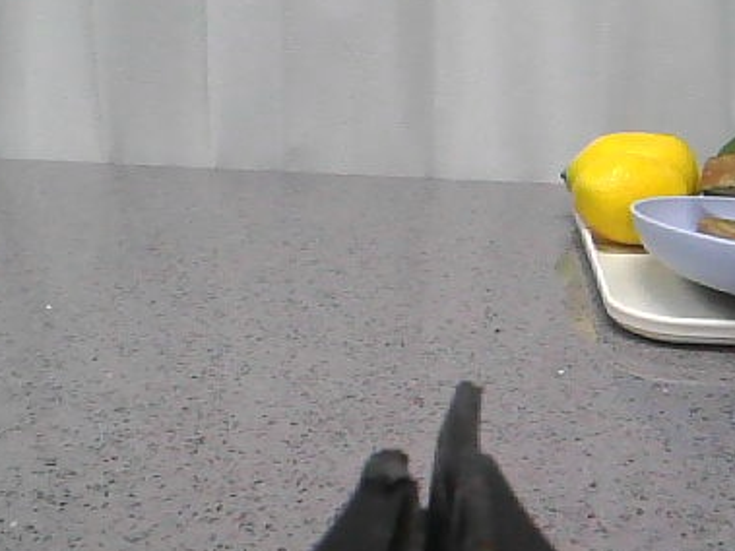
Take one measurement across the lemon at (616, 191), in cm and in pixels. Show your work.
Physical size ≈ 5.8 cm
Edges: (585, 222), (652, 158)
Apparent size = √((652 − 585)² + (222 − 158)²) = 93 px
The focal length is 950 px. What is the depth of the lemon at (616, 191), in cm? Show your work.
Distance from the camera = focal length × physical size ÷ apparent size = 950 × 5.8 ÷ 93 = 59.2 cm
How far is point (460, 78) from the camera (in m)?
0.759
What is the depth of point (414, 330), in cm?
45.6
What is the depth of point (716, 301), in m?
0.506
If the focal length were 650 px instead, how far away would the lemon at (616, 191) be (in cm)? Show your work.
Distance from the camera = focal length × physical size ÷ apparent size = 650 × 5.8 ÷ 93 = 40.5 cm
